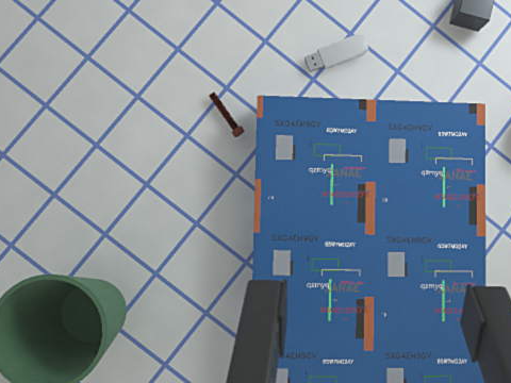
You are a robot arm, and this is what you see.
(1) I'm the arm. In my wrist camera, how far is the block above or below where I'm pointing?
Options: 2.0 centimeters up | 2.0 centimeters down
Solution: 2.0 centimeters up
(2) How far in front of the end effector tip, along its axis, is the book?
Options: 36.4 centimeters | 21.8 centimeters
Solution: 21.8 centimeters
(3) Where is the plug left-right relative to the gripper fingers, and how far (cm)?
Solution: 0.6 centimeters to the left
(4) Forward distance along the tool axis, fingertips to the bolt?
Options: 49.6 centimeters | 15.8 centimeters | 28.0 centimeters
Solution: 28.0 centimeters
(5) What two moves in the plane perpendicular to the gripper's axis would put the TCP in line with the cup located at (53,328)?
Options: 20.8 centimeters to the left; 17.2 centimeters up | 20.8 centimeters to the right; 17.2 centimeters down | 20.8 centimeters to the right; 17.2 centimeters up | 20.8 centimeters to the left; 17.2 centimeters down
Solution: 20.8 centimeters to the left; 17.2 centimeters down
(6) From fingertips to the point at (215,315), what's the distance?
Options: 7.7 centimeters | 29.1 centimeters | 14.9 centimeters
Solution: 29.1 centimeters
